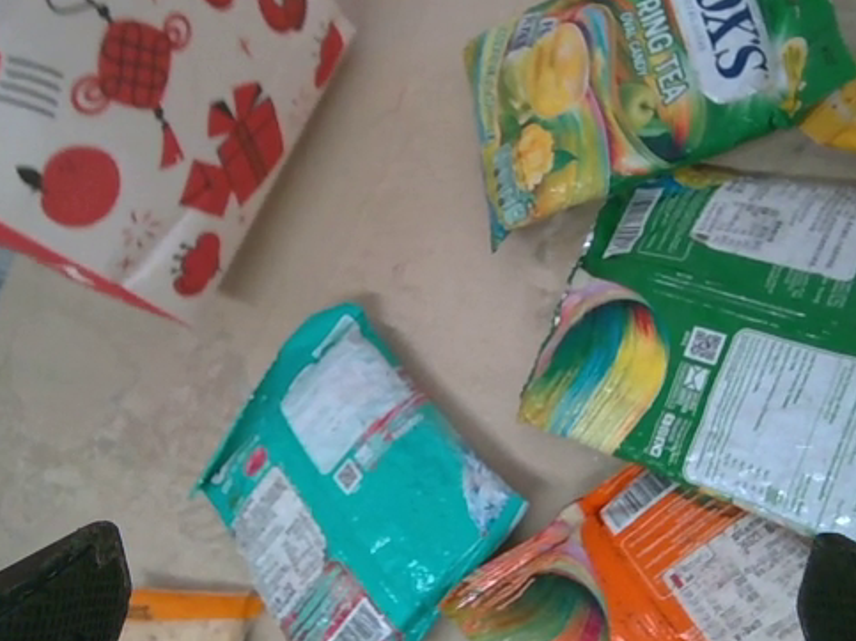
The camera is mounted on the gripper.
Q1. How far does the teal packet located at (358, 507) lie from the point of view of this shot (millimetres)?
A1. About 312 mm.

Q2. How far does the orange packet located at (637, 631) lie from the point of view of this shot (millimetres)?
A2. About 238 mm.

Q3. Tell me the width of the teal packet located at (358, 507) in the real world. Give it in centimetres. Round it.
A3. That'd be about 12 cm.

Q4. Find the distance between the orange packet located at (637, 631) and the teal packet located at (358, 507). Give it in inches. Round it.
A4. About 5 in apart.

